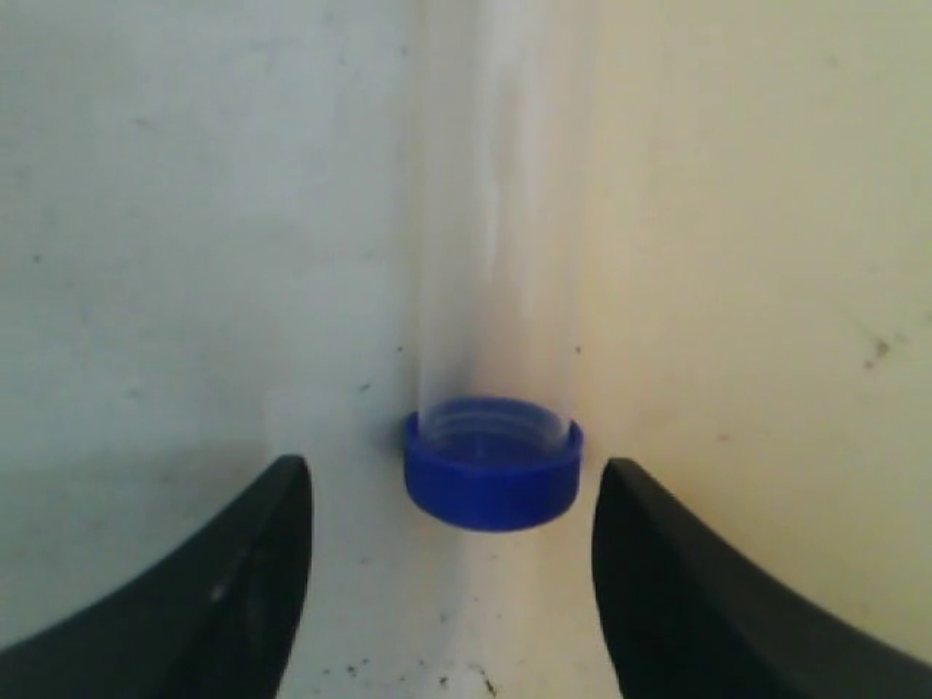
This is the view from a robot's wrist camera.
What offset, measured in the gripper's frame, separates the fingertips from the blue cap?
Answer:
right by 0.005 meters, up by 0.007 meters, back by 0.002 meters
